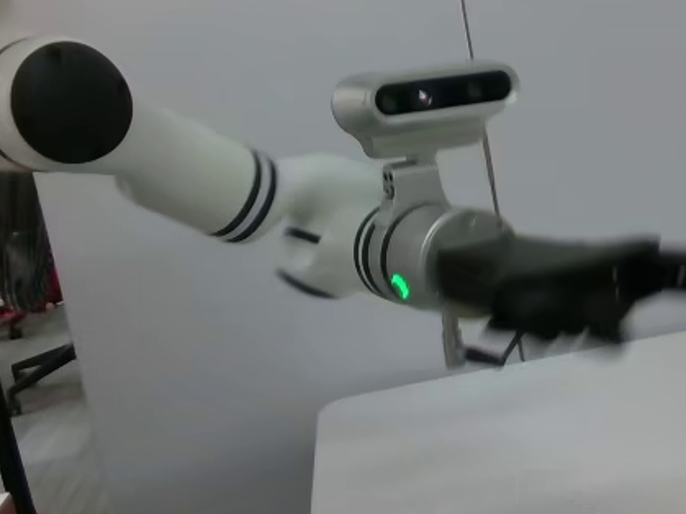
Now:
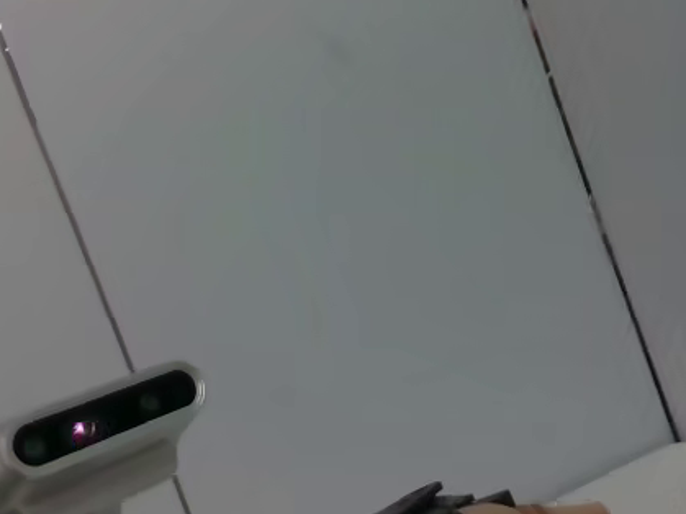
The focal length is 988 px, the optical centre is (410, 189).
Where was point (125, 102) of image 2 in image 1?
out of view
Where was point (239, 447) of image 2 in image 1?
[556, 186]
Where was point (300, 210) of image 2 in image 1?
out of view
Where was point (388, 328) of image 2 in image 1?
out of view
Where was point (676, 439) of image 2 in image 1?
out of view
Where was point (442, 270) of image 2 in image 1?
out of view
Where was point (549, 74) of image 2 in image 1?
out of view
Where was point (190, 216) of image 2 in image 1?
out of view
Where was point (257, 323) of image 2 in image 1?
[592, 81]
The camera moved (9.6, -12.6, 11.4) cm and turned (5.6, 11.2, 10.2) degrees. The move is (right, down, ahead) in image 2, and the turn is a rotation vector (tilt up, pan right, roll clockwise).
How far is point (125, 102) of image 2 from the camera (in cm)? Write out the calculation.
Same point in image 1: out of view, so can't triangulate
Depth: about 74.9 cm
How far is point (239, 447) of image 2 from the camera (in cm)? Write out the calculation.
Same point in image 1: (556, 186)
Lens distortion: small
Without the rotation = (556, 186) rotated by (-5.6, -11.2, -10.2) degrees = (369, 274)
Shift in y = 274 - 447 = -173 px
Pixels from centre = 274 - 189 = 85 px
Depth = (focal length * move down - pixels from centre * move ahead) / shift = (988 * (-12.6) - 85 * 11.4) / (-173) = (-12448.8 - 969) / (-173) = -13417.8 / (-173) = 77.6 cm
